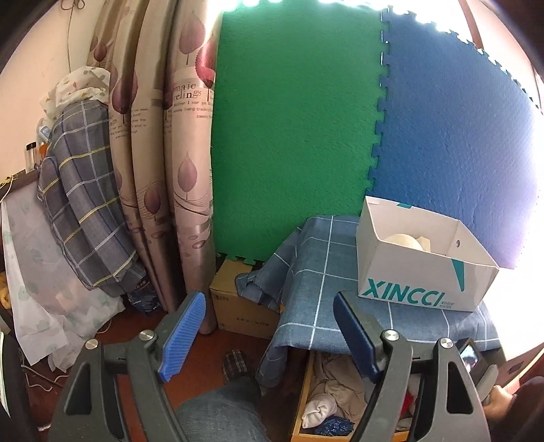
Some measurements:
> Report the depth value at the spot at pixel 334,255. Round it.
roughly 43 cm
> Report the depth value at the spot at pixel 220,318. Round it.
roughly 74 cm
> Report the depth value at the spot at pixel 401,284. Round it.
roughly 29 cm
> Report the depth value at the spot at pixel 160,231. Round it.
roughly 62 cm
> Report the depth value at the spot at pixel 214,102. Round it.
roughly 58 cm
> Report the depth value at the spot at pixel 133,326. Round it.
roughly 73 cm
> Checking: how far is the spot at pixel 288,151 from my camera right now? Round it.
roughly 61 cm
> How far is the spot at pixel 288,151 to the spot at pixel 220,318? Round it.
roughly 64 cm
